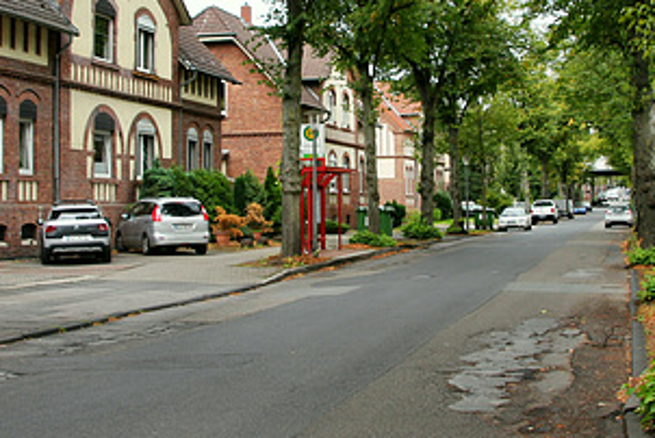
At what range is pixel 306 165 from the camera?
26.8 metres

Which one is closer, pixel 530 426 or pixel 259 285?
pixel 530 426

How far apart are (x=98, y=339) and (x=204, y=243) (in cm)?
1589

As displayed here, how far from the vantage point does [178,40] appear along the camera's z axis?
35081mm

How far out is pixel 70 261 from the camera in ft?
82.9

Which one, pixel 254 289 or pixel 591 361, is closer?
pixel 591 361

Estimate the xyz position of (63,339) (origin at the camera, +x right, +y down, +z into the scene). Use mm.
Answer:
(-3332, 1510, 12548)

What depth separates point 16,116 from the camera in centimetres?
2555

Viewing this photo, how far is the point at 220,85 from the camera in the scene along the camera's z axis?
38.6 m

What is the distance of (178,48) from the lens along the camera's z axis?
34.9 m

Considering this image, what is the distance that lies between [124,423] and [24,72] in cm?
2014

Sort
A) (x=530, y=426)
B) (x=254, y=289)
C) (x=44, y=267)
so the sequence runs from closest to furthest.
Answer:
(x=530, y=426) → (x=254, y=289) → (x=44, y=267)

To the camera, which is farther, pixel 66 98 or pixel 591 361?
pixel 66 98

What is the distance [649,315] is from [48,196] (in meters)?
18.4

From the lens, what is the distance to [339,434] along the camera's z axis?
7.08 meters

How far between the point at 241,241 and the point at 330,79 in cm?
2244

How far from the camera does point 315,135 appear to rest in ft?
80.4

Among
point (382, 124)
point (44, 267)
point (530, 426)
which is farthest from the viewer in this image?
point (382, 124)

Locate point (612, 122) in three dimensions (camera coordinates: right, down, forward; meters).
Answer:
(10.96, -3.71, 36.89)

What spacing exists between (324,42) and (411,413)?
688 inches

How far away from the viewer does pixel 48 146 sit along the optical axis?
26969mm

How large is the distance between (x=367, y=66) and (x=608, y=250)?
391 inches

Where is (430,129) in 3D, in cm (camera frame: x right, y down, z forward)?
(403, -352, 3768)
